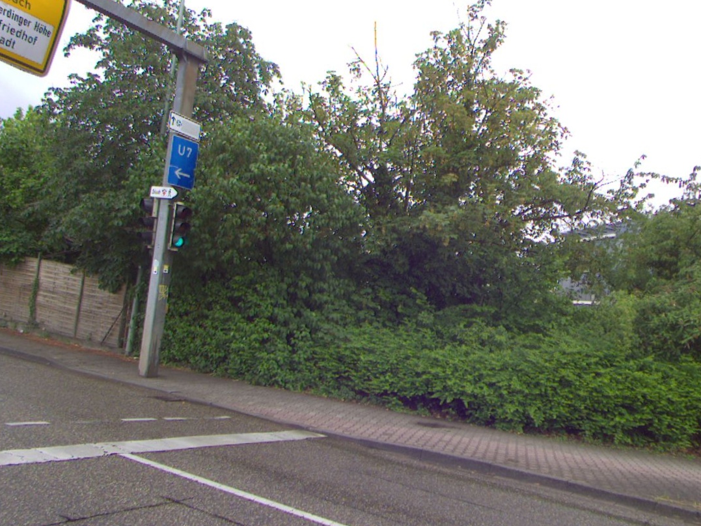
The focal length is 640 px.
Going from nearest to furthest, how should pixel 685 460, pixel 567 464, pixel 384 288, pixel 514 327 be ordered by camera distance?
pixel 567 464, pixel 685 460, pixel 514 327, pixel 384 288

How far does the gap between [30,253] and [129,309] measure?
10.3ft

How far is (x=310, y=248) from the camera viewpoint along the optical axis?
12365 millimetres

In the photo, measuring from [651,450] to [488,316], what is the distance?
448 cm

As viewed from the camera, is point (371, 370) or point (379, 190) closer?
point (371, 370)

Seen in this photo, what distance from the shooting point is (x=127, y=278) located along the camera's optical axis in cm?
1538

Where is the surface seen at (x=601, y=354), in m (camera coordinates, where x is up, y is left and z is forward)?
(-1.59, -4.58, 11.24)

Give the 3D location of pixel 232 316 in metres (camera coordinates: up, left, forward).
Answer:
(-1.07, 2.38, 13.47)

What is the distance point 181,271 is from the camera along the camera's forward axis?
45.5ft

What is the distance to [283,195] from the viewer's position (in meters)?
12.0

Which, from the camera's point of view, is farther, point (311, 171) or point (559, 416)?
point (311, 171)

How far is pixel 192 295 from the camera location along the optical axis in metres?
14.2

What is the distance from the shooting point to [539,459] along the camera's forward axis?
8.63 meters

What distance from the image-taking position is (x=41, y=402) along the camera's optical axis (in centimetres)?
893

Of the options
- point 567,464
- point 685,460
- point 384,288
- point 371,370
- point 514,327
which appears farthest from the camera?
point 384,288

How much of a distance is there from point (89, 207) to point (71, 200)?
226cm

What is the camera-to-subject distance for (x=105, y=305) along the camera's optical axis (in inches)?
657

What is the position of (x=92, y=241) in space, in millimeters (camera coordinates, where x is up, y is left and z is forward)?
(434, 6113, 16362)

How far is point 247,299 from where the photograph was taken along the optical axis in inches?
534

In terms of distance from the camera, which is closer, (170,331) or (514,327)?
(514,327)

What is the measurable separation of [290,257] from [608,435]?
7.25 meters

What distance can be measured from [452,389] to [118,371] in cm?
671

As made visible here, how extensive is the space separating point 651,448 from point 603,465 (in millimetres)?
3129
